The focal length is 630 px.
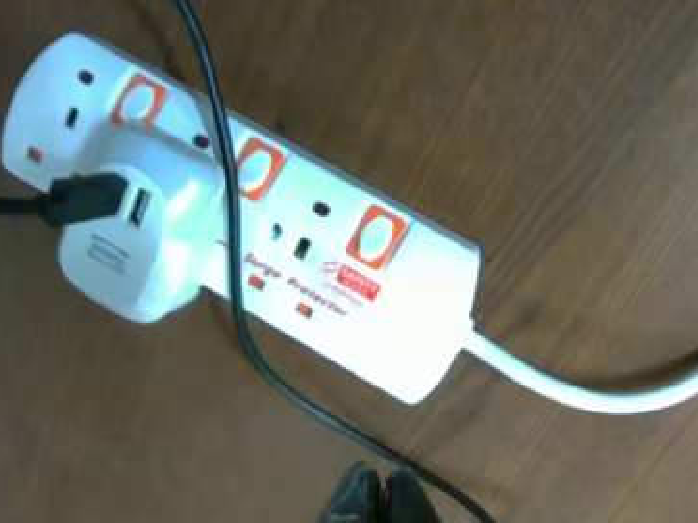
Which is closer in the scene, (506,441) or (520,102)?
(520,102)

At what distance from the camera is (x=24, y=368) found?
329 millimetres

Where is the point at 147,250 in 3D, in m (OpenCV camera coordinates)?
(-0.071, -0.004, 0.227)

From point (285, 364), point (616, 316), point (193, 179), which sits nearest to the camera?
point (193, 179)

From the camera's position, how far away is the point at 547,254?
0.25 m

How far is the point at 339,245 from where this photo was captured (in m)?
0.24

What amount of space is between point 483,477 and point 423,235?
0.383 feet

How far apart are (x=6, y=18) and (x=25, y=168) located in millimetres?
75

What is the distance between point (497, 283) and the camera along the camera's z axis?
255 mm

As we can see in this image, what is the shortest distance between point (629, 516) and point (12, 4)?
35.5 cm

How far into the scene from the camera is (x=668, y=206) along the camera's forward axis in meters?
0.23

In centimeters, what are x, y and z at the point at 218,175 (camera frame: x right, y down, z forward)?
(-4.7, -3.1, 23.3)

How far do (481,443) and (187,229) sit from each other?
15.4cm

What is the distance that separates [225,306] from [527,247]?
137 millimetres

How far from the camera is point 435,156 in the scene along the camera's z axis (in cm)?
25.2

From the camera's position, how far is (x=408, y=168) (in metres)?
0.26

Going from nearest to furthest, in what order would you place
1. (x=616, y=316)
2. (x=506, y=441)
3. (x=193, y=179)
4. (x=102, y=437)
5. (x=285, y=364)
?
(x=193, y=179)
(x=616, y=316)
(x=506, y=441)
(x=285, y=364)
(x=102, y=437)

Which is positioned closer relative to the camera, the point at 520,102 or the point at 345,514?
the point at 345,514

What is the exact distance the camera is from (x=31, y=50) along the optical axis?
0.29 meters

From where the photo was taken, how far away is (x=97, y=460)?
12.91 inches

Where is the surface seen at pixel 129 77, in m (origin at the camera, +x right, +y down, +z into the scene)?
(-0.088, -0.074, 0.257)

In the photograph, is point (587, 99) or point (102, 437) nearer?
point (587, 99)

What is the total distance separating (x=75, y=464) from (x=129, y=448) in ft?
0.12
